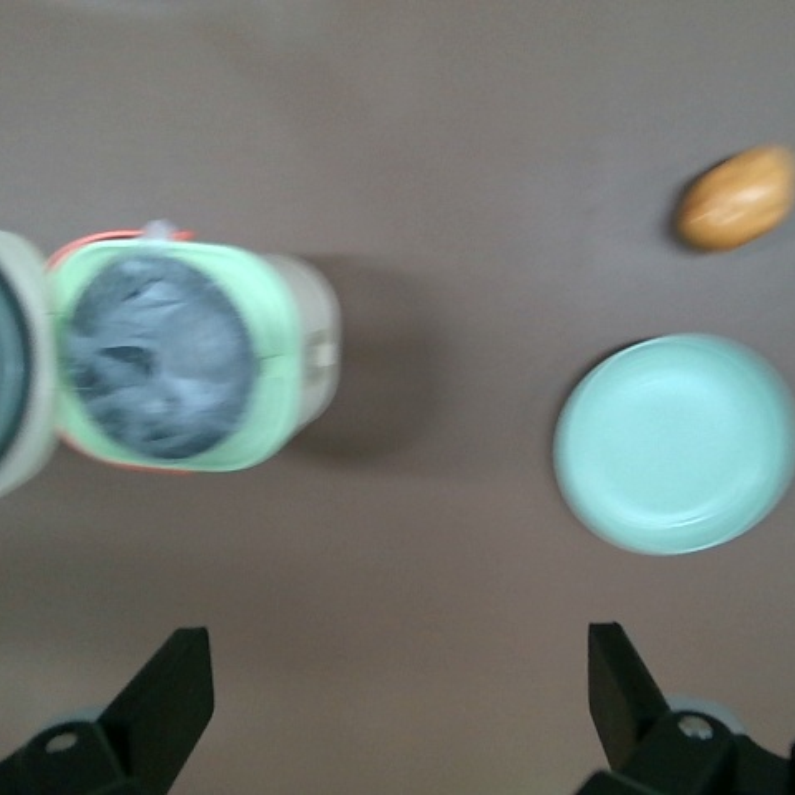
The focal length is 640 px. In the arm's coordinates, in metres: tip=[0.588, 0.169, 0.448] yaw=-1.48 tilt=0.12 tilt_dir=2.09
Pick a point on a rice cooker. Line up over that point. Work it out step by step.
Rice cooker: at (282, 356)
Going straight down, the gripper lands at: (489, 370)
Gap right in the image ≈ -0.134 m
Gap up in the image ≈ 0.033 m
Image right, in the arm's axes = (cos(yaw), sin(yaw)) = (cos(-1.48), sin(-1.48)) = (0.091, -0.996)
Image up, in the arm's axes = (-sin(yaw), cos(yaw)) = (0.996, 0.091)
Move = gap right · image right + gap up · image up = -0.134 · (0.091, -0.996) + 0.033 · (0.996, 0.091) = (0.021, 0.136) m
Goal = tip + move = (0.588, 0.169) + (0.021, 0.136) = (0.609, 0.305) m
Length of the move = √(0.021² + 0.136²) = 0.138 m
Lined up before the move (within 0.02 m)? 0.138 ≥ 0.02, so no
